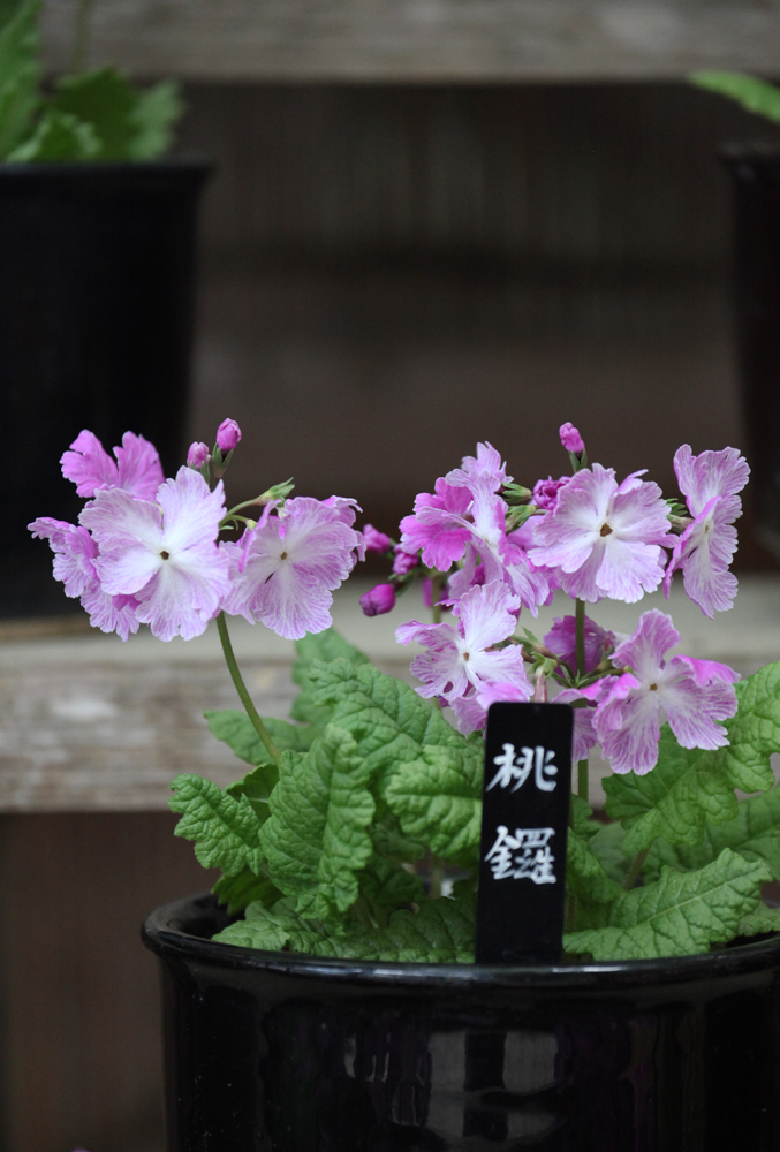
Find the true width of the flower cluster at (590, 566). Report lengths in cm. 9.0 cm.
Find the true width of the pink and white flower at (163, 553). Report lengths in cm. 4.0 cm.
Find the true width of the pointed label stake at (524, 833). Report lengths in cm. 1.9 cm.
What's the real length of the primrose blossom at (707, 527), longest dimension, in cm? 4.0 cm.
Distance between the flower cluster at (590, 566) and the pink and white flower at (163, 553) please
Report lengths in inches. 4.1 in.
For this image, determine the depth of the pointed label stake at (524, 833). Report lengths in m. 0.505 m.
